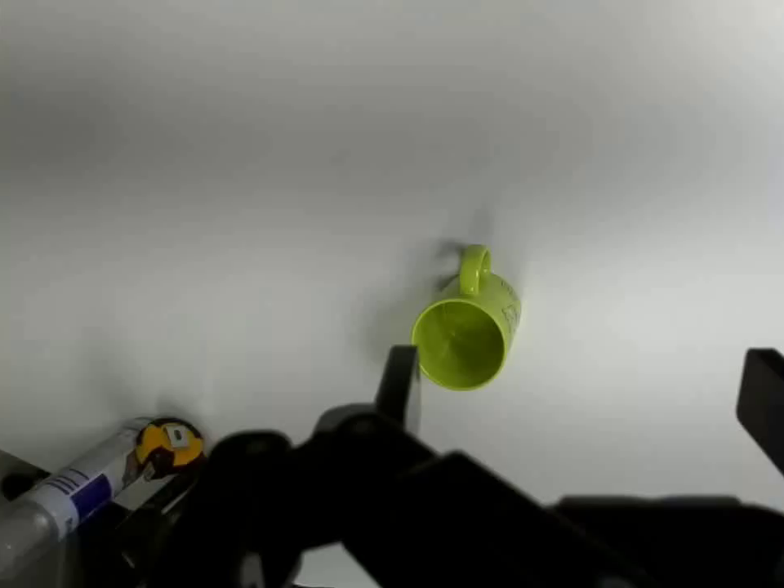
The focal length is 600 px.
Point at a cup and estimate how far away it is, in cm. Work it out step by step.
Pixel: (460, 343)
Endpoints: (442, 386), (491, 263)
Size in pixels = sqrt((491 - 442)**2 + (386 - 263)**2) = 132 px
Physical size ~ 12.7 cm
Depth = focal length * physical size / size in pixels = 600 * 12.7 / 132 = 57.7 cm
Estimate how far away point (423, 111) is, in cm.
55.8
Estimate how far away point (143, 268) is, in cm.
67.6
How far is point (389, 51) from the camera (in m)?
0.548
